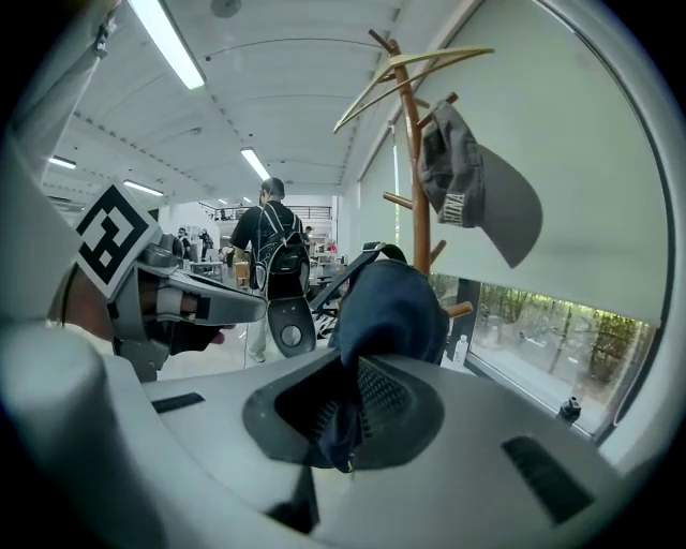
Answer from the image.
Input: i need the depth for the navy bag @ (x=391, y=306)
Output: About 0.1 metres.
Input: From the viewpoint of this shot, is the spot at (x=325, y=136) under 1 metre away? Yes or no?
Output: no
Input: Please report the distance between the lens and the spot at (x=424, y=340).
Output: The spot at (x=424, y=340) sits about 0.1 metres away.
